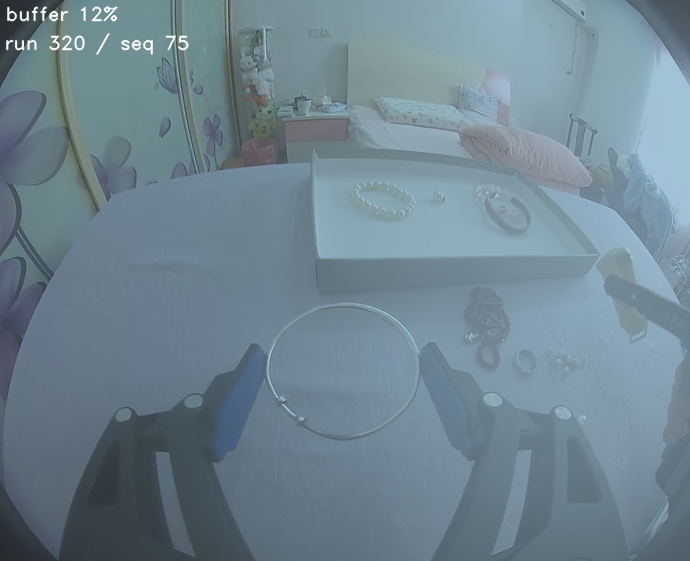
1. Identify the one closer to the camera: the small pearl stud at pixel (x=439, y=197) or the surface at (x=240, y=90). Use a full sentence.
Out of the small pearl stud at pixel (x=439, y=197) and the surface at (x=240, y=90), closest to the camera is the small pearl stud at pixel (x=439, y=197).
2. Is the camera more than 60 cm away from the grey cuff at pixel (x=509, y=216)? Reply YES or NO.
NO
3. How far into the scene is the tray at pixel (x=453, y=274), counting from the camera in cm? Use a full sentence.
The estimated depth of the tray at pixel (x=453, y=274) from the camera is 19 cm.
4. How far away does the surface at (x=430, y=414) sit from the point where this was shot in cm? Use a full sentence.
In this image, the depth of the surface at (x=430, y=414) is roughly 14 cm.
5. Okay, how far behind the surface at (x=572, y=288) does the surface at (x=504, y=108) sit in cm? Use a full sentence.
The depth of the surface at (x=504, y=108) exceeds that of the surface at (x=572, y=288) by 149 cm.
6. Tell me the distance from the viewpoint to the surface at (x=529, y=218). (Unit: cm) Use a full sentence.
Relative to the camera, the surface at (x=529, y=218) sits at a depth of 27 cm.
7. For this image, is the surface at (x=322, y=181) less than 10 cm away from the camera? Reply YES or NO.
NO
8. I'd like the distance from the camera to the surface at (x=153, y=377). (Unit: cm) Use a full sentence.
In this image, the depth of the surface at (x=153, y=377) is roughly 14 cm.
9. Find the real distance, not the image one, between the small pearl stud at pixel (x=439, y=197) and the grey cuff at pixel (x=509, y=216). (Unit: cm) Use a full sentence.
Going straight from the small pearl stud at pixel (x=439, y=197) to the grey cuff at pixel (x=509, y=216) covers 9 cm.
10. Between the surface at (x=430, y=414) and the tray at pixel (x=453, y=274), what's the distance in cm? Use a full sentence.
The distance of the surface at (x=430, y=414) from the tray at pixel (x=453, y=274) is about 11 cm.
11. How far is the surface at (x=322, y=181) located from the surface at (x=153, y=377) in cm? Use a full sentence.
Between the surface at (x=322, y=181) and the surface at (x=153, y=377), the distance is 27 cm.
